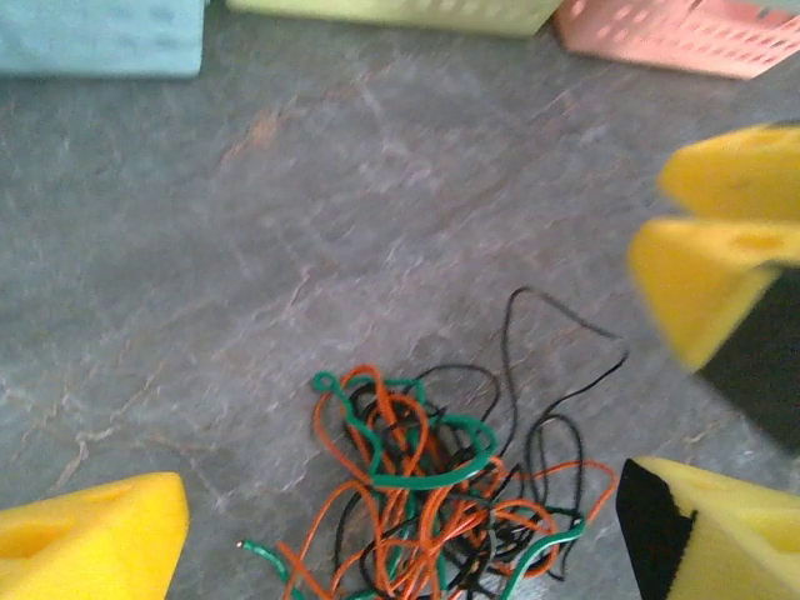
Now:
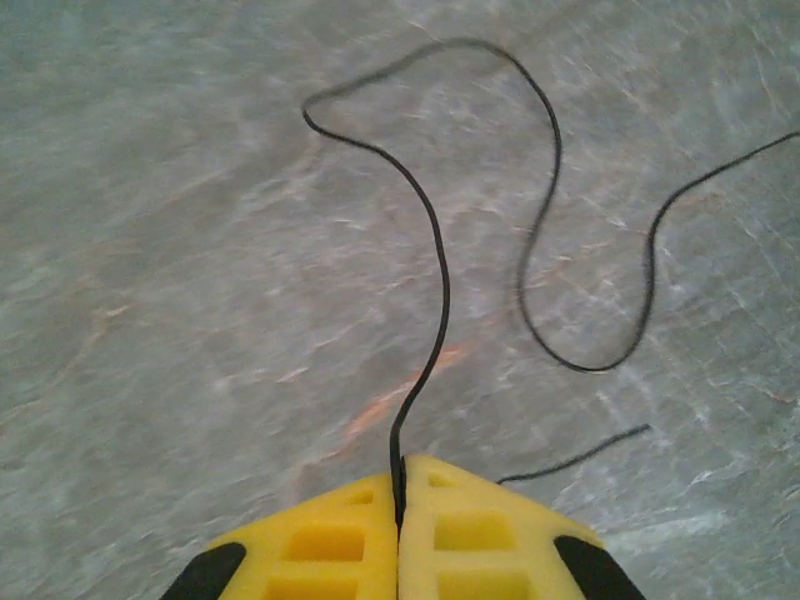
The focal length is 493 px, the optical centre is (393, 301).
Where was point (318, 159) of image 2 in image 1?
[307, 290]
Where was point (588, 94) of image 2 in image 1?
[500, 253]
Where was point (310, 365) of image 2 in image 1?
[307, 474]
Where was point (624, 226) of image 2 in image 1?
[532, 348]
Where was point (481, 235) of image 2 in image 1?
[439, 355]
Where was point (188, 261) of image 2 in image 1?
[185, 380]
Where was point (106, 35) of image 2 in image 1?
[103, 165]
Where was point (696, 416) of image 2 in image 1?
[592, 487]
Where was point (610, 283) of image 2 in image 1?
[528, 390]
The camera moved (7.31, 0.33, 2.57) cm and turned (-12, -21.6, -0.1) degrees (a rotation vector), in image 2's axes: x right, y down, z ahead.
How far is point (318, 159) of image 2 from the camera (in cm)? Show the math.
Same point in image 1: (307, 290)
Lens distortion: small
Corrected for the turn = (307, 290) rotated by (12, 21.6, 0.1) degrees = (496, 183)
Parallax in x = 496 - 318 = 178 px
Pixels from centre = 496 - 393 = 103 px
Depth = (focal length * move right - pixels from centre * move ahead) / parallax = (493 * 7.31 - 103 * 2.57) / 178 = (3603.83 - 264.71) / 178 = 3339.12 / 178 = 18.8 cm
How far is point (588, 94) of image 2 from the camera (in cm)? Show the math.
Same point in image 1: (500, 253)
Lens distortion: small
Corrected for the turn = (500, 253) rotated by (12, 21.6, 0.1) degrees = (736, 125)
Parallax in x = 736 - 588 = 148 px
Pixels from centre = 736 - 393 = 343 px
Depth = (focal length * move right - pixels from centre * move ahead) / parallax = (493 * 7.31 - 343 * 2.57) / 148 = (3603.83 - 881.51) / 148 = 2722.32 / 148 = 18.4 cm
